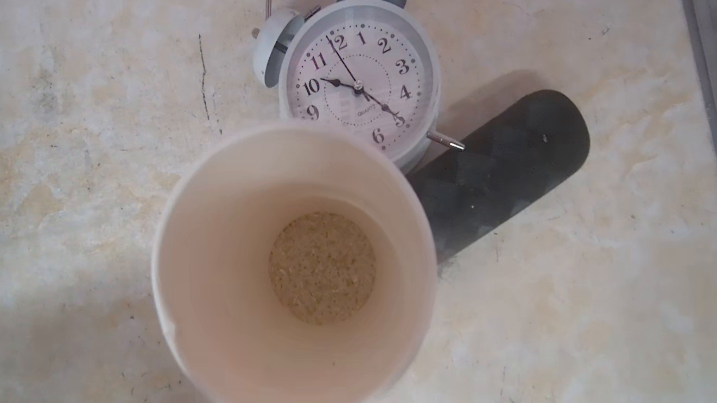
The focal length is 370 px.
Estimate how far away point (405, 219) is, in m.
0.117
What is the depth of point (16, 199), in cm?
30.7
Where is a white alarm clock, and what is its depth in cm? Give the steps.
Position in the image: (350, 61)
Edges: (279, 98), (427, 37)
Size in pixels = √((427 − 279)² + (98 − 37)²) = 160 px
Actual size ≈ 10.1 cm
Depth = focal length × actual size ÷ size in pixels = 370 × 10.1 ÷ 160 = 23.4 cm
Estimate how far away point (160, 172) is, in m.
0.298
